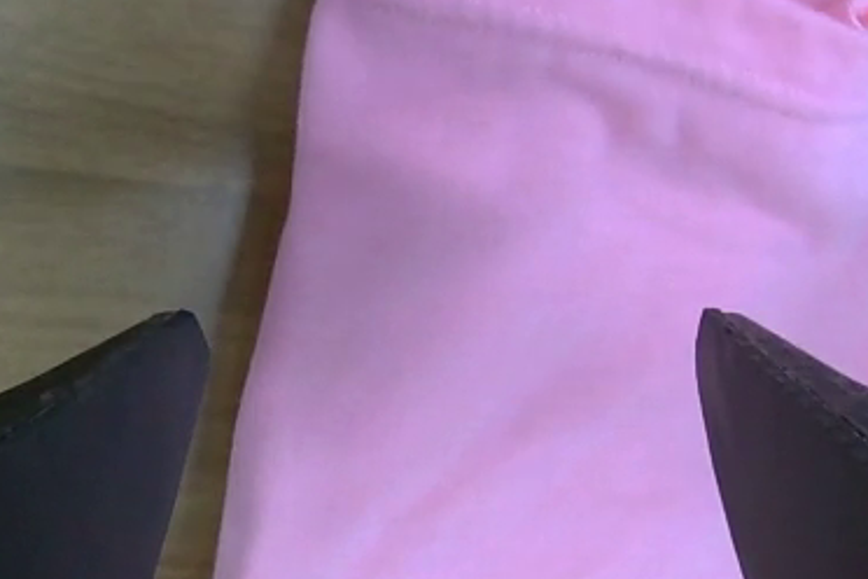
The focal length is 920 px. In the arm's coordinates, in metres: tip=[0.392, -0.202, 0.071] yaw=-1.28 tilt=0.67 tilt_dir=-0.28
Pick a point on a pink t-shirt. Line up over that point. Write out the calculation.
Pink t-shirt: at (668, 241)
Going straight down, the gripper lands at: (370, 241)
Gap right in the image ≈ 0.074 m
Gap up in the image ≈ -0.012 m
Image right, in the arm's axes = (cos(yaw), sin(yaw)) = (cos(-1.28), sin(-1.28)) = (0.287, -0.958)
Image up, in the arm's axes = (-sin(yaw), cos(yaw)) = (0.958, 0.287)
Move = gap right × image right + gap up × image up = 0.074 × (0.287, -0.958) + (-0.012) × (0.958, 0.287) = (0.010, -0.074) m
Target = tip + move = (0.392, -0.202) + (0.010, -0.074) = (0.402, -0.276) m
Length of the move = √(0.010² + (-0.074)²) = 0.075 m
Already lined up (within 0.02 m)? 0.075 ≥ 0.02, so no
